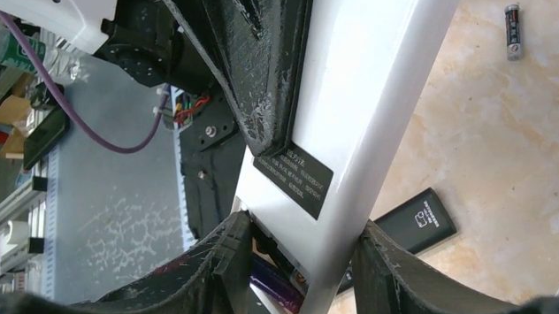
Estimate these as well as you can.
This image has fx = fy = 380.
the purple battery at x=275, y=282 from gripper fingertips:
26 mm.
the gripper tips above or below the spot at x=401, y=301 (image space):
Above.
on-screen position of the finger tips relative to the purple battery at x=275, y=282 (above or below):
Above.
